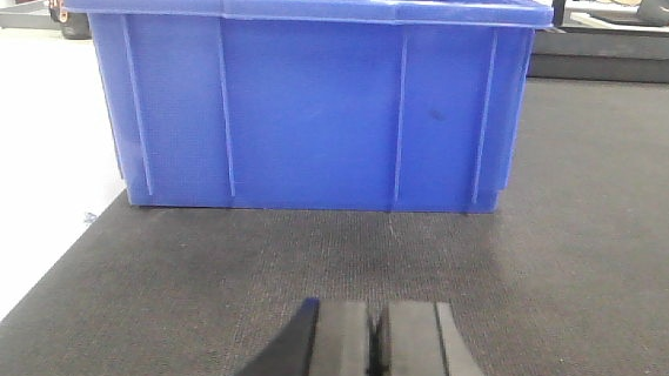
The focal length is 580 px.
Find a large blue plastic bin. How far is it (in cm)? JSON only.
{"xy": [310, 89], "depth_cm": 44.0}
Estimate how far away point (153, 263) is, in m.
0.402
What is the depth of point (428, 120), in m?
0.459
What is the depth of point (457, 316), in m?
0.361
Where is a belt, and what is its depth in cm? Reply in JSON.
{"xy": [611, 288], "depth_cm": 40.0}
